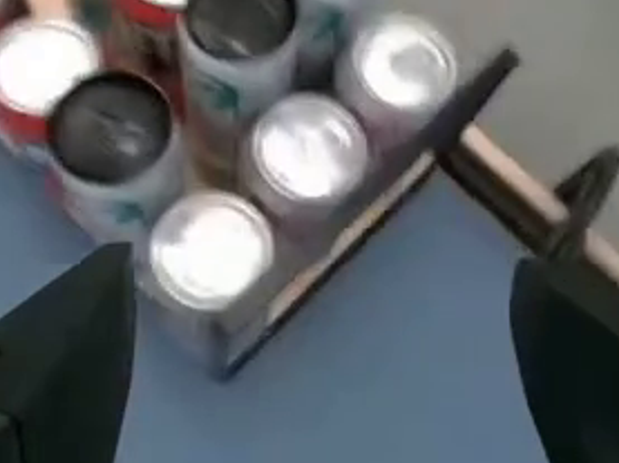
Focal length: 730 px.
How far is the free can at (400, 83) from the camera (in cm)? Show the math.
Real size ≈ 5.7 cm
Edge pixels: (358, 37), (430, 116)
Size in the image = √((430 - 358)² + (116 - 37)²) = 107 px
Depth = focal length · real size / size in the image = 730 · 5.7 / 107 = 38.9 cm
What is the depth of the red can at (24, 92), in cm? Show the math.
Real size ≈ 6.4 cm
Edge pixels: (3, 131), (64, 21)
Size in the image = √((64 - 3)² + (131 - 21)²) = 126 px
Depth = focal length · real size / size in the image = 730 · 6.4 / 126 = 37.1 cm
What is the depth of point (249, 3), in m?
0.354
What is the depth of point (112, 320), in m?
0.087
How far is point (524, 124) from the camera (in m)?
1.542
